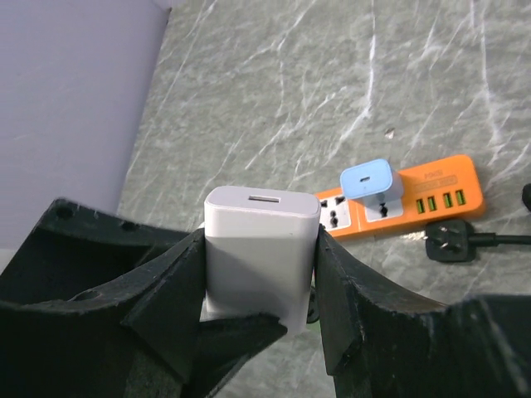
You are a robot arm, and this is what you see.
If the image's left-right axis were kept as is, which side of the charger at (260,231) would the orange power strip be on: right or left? right
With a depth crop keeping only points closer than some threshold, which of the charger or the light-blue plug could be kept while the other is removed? the charger
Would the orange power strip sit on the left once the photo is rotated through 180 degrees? yes
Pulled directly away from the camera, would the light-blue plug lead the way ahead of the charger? yes
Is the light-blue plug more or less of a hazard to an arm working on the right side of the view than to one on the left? more
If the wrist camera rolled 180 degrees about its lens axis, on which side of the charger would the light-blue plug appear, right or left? left
